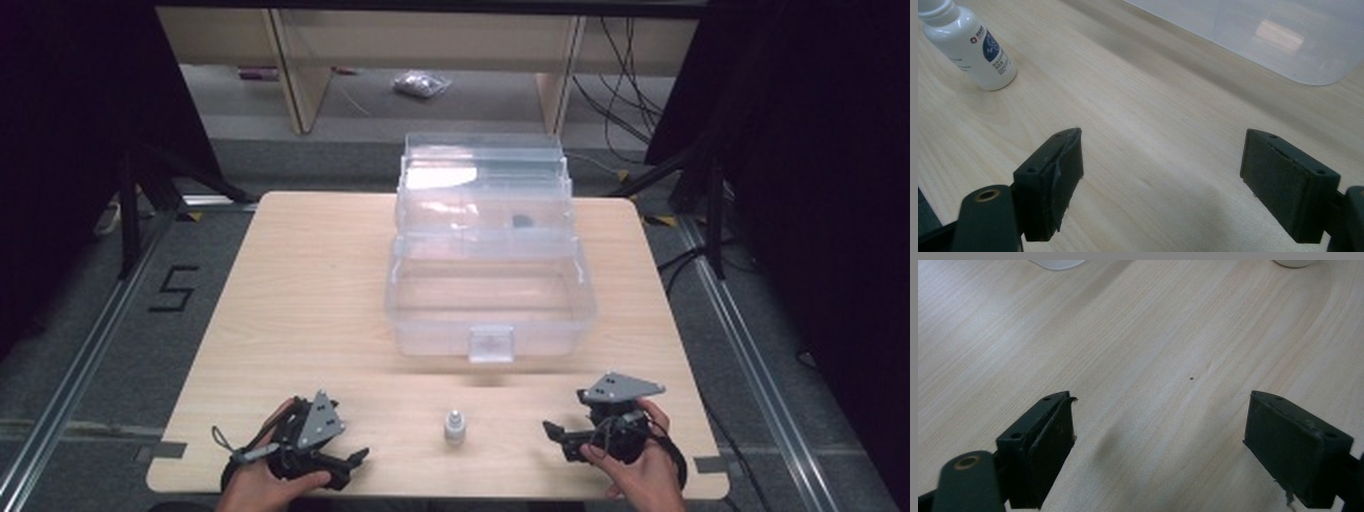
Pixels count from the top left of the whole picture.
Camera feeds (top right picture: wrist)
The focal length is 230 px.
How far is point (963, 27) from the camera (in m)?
0.135
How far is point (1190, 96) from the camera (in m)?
0.161
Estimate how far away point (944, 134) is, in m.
0.156
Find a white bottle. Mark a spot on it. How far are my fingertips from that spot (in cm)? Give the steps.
Where the fingertips would meet: at (1158, 139), depth ≈ 11.2 cm
White bottle: at (971, 44), depth ≈ 14.2 cm
Ahead = object depth - fingertip depth = 14.2 - 11.2 = 3.0 cm
Right of the fingertips ≈ -11.4 cm
Down from the fingertips ≈ -5.7 cm
Total distance = sqrt(ahead^2 + right^2 + down^2) = sqrt(3.0^2 + (-11.4)^2 + (-5.7)^2) = 13.1 cm
